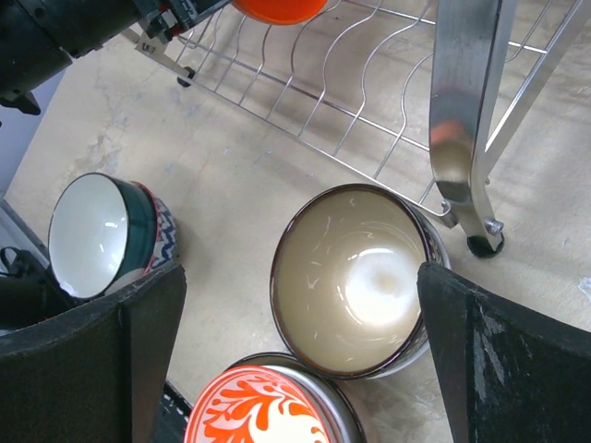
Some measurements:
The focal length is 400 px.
How much distance separates the camera from pixel (199, 89)? Answer in a sentence.
Answer:
The z-distance from the camera to pixel (199, 89) is 46.4 cm.
depth check: pixel (547, 183) vs pixel (320, 33), which is farther
Answer in a sentence.
Answer:
Comparing how far pixel (547, 183) and pixel (320, 33) are from the camera, the farther is pixel (320, 33).
Could you estimate how far pixel (399, 233) is from the camera? Answer in a sentence.
Answer:
The distance from the camera to pixel (399, 233) is 23.8 cm.
Pixel (504, 23) or pixel (31, 296): which one is farther away from the camera? Answer in a sentence.
Answer:
Comparing pixel (31, 296) and pixel (504, 23), the more distant object is pixel (31, 296).
distance camera pixel (318, 378)
Answer in a sentence.
Answer:
Looking through the camera, pixel (318, 378) is about 23.9 cm away.
distance pixel (399, 233) and pixel (547, 183)
Answer in a sentence.
Answer:
The real-world distance between pixel (399, 233) and pixel (547, 183) is approximately 11.2 cm.
